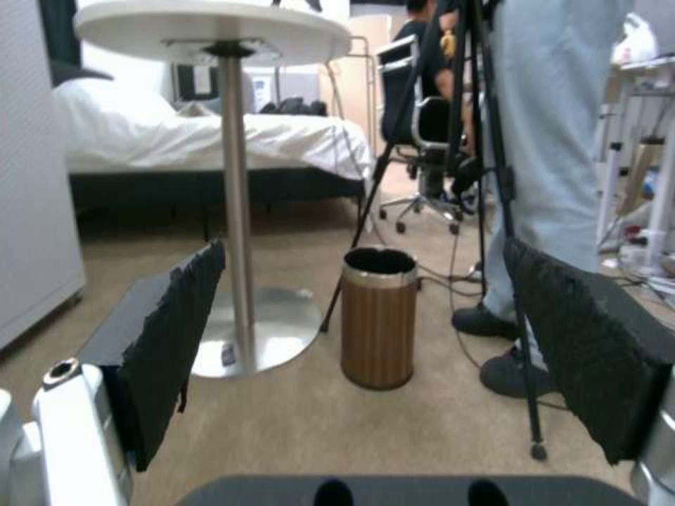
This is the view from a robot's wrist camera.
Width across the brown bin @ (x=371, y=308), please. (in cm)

19.1

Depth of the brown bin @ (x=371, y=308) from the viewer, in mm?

857

